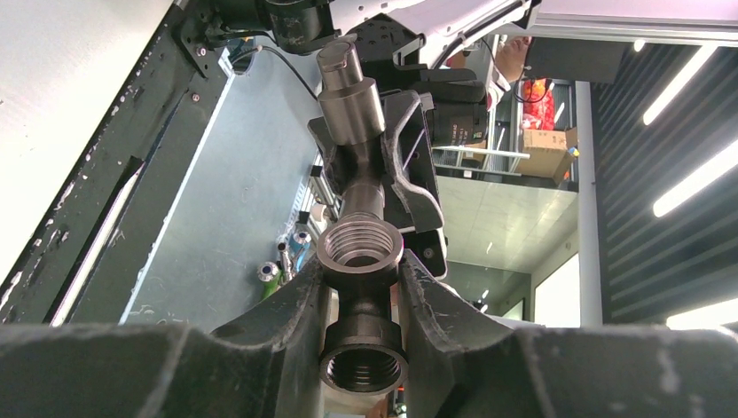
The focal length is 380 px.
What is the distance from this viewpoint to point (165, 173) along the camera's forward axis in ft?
1.401

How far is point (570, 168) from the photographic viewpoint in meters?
4.340

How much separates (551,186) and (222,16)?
14.573 feet

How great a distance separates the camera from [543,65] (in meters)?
0.923

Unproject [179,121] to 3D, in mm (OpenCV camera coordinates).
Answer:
(-219, -101, 438)

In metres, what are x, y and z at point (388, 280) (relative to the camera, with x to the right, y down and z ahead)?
(0.006, 0.023, 0.121)

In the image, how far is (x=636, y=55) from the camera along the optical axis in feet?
13.008

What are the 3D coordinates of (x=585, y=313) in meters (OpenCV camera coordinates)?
(2.254, 1.088, 3.931)

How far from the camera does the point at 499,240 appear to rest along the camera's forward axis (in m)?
4.824

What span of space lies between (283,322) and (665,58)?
463.1 centimetres

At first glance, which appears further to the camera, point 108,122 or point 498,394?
point 108,122

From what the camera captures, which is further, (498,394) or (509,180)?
(509,180)

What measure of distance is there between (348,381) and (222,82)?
19.36 inches

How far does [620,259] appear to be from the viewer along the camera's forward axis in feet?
12.261

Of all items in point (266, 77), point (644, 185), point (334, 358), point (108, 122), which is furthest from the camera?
point (644, 185)

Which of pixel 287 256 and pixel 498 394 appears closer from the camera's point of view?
pixel 498 394

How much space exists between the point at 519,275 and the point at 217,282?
5011mm

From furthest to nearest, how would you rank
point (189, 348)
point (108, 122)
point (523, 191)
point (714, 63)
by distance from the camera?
point (523, 191) → point (714, 63) → point (108, 122) → point (189, 348)

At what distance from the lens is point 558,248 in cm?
470.8

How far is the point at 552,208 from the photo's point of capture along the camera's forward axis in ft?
14.490

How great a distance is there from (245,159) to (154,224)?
0.678 feet

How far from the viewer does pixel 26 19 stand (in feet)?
0.903

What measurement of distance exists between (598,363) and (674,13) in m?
0.935
